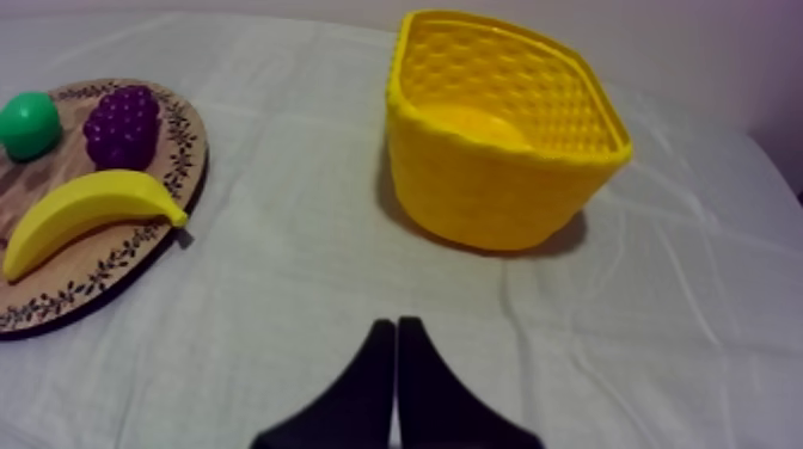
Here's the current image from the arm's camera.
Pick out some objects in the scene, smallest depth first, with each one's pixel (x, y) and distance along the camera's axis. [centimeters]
1. round wooden plate: [93, 268], 25.9 cm
2. yellow toy banana: [83, 204], 26.3 cm
3. purple toy grapes: [122, 131], 29.9 cm
4. green toy fruit: [30, 125], 30.1 cm
5. yellow basket: [500, 133], 46.3 cm

